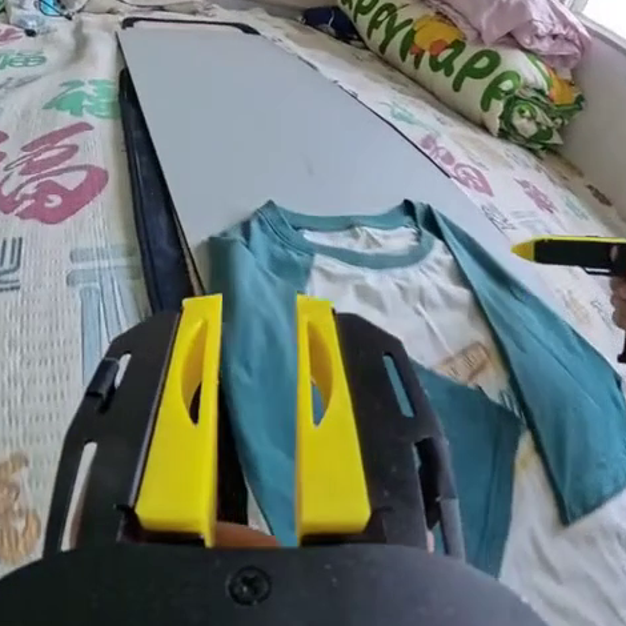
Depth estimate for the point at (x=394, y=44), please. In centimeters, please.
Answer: 178 cm.
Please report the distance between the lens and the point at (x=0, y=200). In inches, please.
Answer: 17 in.
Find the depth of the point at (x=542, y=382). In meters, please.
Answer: 0.53 m.
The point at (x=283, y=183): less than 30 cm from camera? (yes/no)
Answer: No.
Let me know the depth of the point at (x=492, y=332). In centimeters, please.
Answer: 56 cm.
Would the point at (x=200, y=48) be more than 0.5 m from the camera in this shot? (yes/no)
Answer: Yes.
